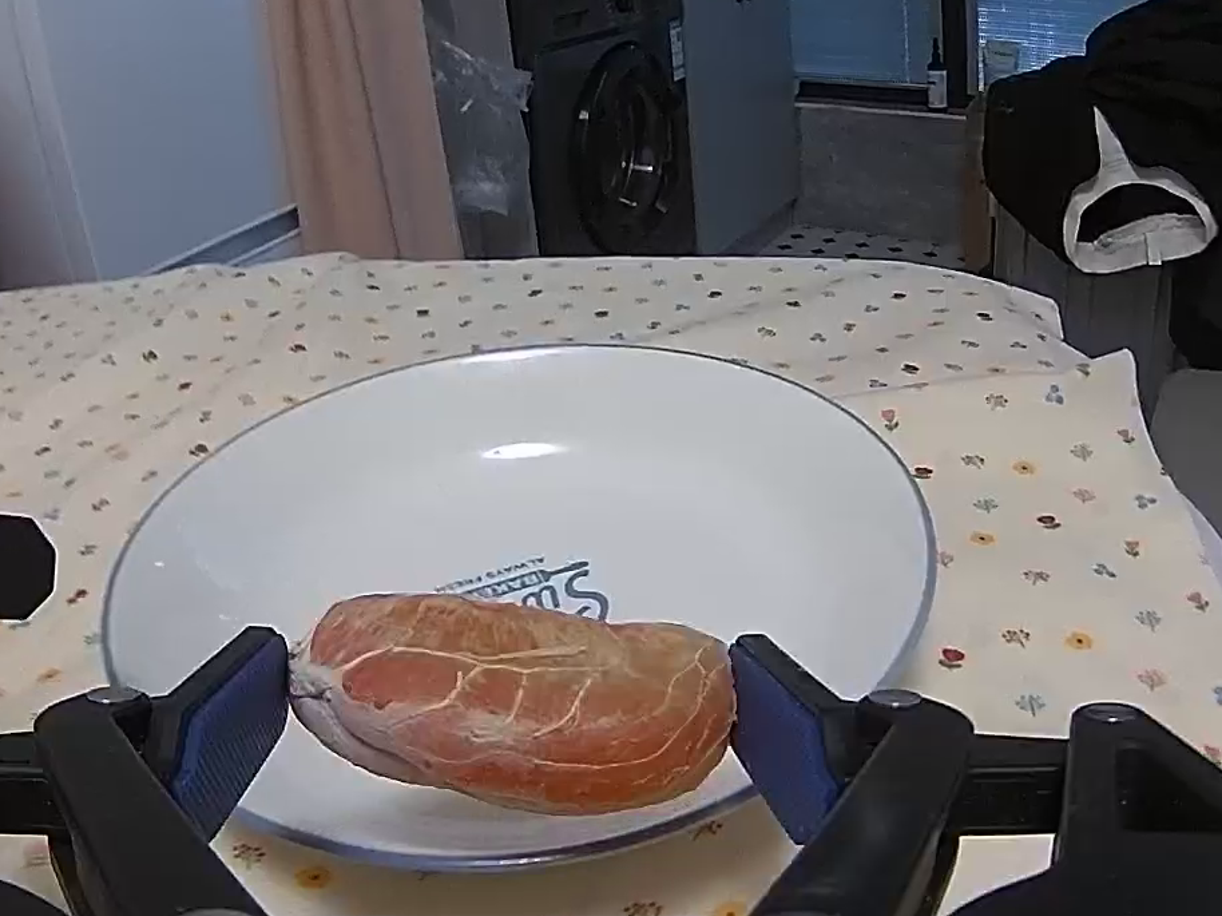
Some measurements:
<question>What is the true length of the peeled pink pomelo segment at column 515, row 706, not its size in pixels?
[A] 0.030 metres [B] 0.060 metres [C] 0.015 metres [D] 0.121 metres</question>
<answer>B</answer>
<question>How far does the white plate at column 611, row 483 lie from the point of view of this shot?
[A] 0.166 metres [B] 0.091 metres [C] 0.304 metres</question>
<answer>C</answer>
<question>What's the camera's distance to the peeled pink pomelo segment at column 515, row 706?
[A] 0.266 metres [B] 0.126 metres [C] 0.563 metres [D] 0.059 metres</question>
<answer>B</answer>
